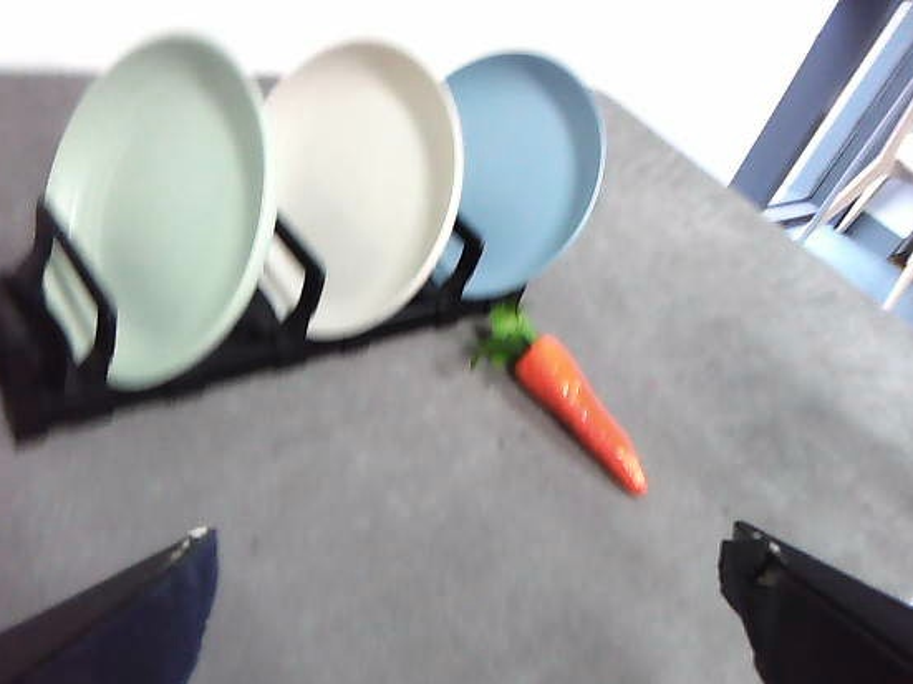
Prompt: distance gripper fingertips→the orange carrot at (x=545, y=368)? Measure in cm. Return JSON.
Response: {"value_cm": 43.5}

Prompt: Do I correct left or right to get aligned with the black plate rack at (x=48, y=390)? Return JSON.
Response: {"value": "left"}

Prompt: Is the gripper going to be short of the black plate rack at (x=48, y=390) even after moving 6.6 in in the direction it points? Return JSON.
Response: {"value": true}

